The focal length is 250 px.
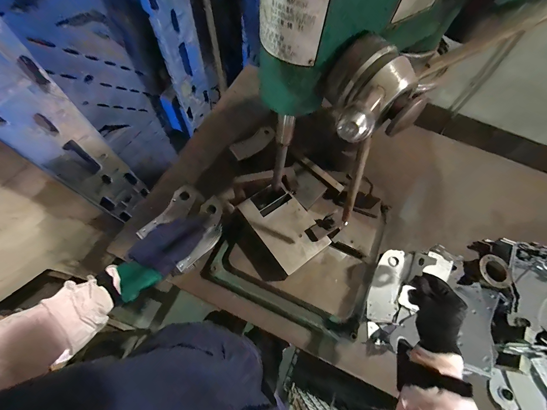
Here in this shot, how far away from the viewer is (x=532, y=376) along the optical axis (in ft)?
1.72

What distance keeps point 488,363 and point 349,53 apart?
664 mm

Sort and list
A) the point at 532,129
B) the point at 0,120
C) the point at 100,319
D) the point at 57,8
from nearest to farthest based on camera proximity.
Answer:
the point at 100,319 → the point at 0,120 → the point at 57,8 → the point at 532,129

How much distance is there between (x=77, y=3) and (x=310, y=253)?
77.5 centimetres

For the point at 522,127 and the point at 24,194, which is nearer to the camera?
the point at 24,194

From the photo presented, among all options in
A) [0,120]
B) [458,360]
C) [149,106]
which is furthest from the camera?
[149,106]

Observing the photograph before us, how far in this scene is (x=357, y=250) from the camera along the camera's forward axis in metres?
0.60

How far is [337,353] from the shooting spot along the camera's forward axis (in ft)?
1.84

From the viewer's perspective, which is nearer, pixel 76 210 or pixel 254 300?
pixel 254 300

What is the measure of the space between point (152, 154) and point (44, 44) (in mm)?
497

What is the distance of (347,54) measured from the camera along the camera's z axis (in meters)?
0.24

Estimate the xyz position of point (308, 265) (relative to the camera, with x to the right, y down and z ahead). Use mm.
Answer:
(79, 138, 563)

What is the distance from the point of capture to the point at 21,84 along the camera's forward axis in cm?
44.4

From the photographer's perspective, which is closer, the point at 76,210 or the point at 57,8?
the point at 57,8

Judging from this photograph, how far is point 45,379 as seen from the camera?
0.702 ft

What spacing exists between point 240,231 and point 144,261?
0.23 meters

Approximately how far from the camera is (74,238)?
926 mm

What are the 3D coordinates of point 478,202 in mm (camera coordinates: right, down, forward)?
(608, -7, 730)

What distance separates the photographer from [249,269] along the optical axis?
0.57m

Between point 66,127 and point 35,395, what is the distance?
0.54 meters

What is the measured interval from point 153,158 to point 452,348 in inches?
43.08

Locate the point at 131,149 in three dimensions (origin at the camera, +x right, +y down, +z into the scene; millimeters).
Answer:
(-530, -206, 920)

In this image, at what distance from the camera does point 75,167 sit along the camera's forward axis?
633 millimetres
